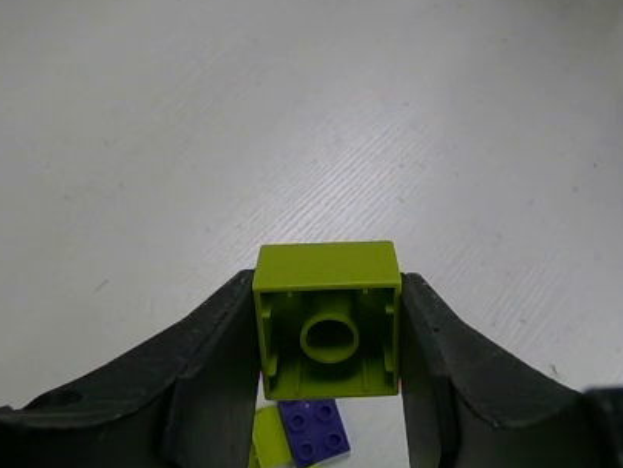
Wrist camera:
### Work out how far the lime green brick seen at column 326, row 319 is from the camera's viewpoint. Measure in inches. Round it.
That's 5 in.

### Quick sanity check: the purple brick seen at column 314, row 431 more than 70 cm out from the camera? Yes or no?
no

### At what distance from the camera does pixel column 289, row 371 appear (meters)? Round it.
Pixel column 289, row 371 sits about 0.14 m away.

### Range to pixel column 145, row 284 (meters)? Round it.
Roughly 0.37 m.

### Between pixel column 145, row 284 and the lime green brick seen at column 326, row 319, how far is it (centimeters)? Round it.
Best guess: 26 cm.

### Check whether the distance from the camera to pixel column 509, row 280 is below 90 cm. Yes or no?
yes

